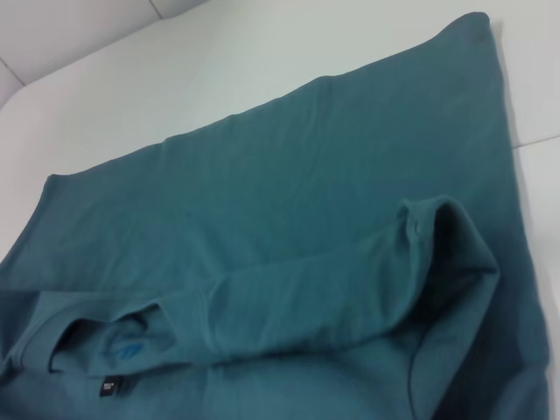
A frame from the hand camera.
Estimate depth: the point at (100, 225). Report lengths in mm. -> The depth is 538 millimeters.
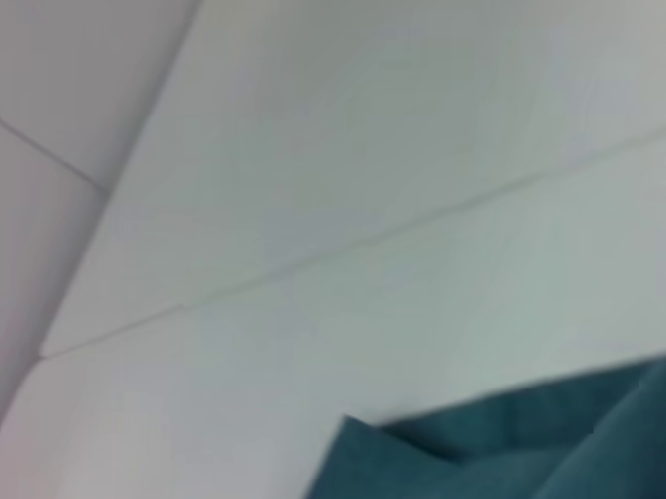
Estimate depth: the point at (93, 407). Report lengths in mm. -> The depth is 681 millimeters.
